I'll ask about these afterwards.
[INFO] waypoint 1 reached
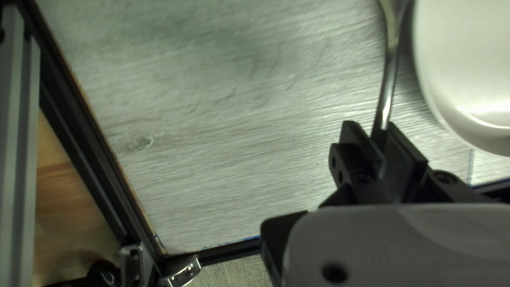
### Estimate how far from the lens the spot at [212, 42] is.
About 19.5 cm.

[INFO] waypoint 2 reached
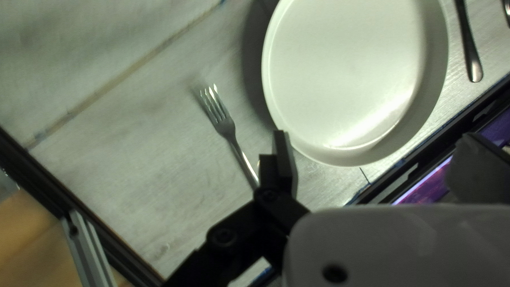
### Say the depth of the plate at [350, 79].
About 36.2 cm.

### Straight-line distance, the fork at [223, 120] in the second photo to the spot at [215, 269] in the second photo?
About 25.7 cm.

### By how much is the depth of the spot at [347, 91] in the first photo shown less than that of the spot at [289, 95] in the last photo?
12.6 cm.

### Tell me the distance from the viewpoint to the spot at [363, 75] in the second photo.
About 36.5 cm.

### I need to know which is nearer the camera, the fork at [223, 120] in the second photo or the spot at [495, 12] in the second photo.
The fork at [223, 120] in the second photo.

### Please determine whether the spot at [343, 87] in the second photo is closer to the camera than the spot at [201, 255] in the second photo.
No.

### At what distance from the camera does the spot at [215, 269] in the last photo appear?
About 8.8 cm.

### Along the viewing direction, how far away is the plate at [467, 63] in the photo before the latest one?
About 21.7 cm.

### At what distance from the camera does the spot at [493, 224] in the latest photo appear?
About 7.5 cm.

